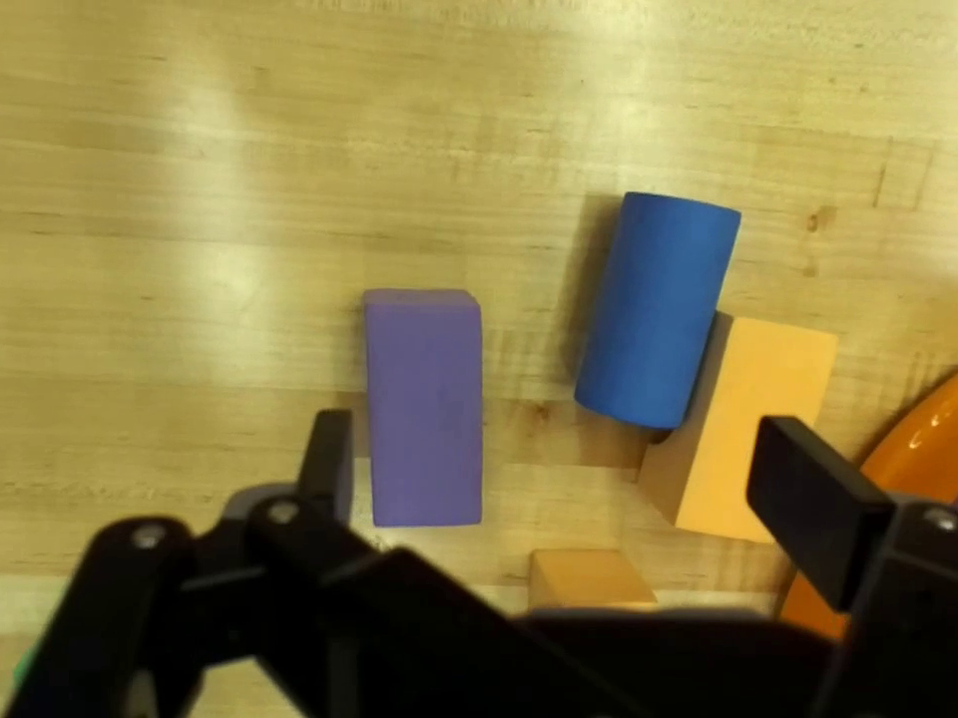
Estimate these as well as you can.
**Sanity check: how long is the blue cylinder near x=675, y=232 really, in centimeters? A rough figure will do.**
around 7 cm

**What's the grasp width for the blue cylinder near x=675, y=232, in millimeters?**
around 37 mm

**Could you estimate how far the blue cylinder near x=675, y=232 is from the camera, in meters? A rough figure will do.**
around 0.23 m

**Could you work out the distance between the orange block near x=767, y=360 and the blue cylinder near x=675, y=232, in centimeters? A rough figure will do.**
around 5 cm

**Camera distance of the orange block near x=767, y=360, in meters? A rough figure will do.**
around 0.24 m

